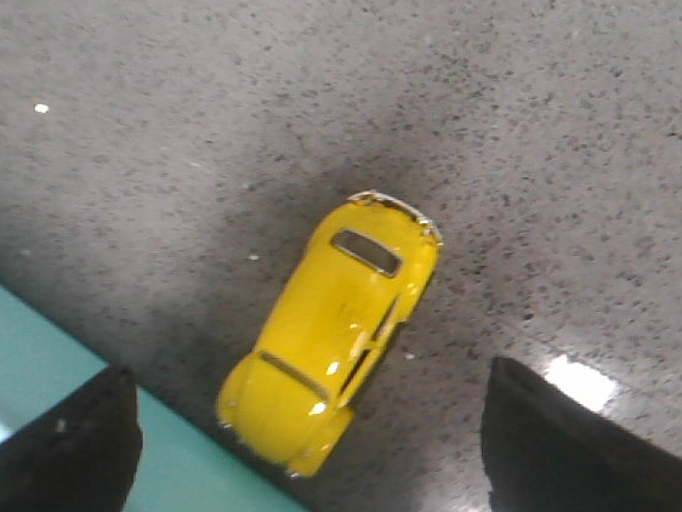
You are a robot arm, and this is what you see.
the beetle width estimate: 0.042 metres.
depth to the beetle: 0.197 metres.
